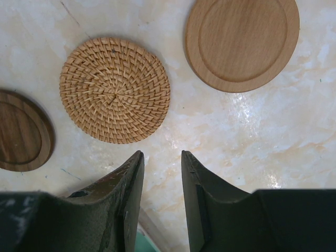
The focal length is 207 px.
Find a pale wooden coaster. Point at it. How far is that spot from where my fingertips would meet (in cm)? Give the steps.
Where the fingertips would meet: pixel (162, 155), depth ~ 14.9 cm
Pale wooden coaster: pixel (241, 42), depth ~ 16.5 cm
Forward = object depth - fingertip depth = 16.5 - 14.9 = 1.6 cm
Right of the fingertips ~ 6.3 cm
Down from the fingertips ~ -8.9 cm
Straight-line distance = sqrt(forward**2 + right**2 + down**2) = sqrt(1.6**2 + 6.3**2 + (-8.9)**2) = 11.0 cm
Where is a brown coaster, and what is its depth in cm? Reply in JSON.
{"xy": [21, 131], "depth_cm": 20.2}
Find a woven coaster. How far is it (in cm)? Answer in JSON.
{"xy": [114, 89], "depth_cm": 18.4}
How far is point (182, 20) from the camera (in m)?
0.166
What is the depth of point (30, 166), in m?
0.217
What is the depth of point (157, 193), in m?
0.234
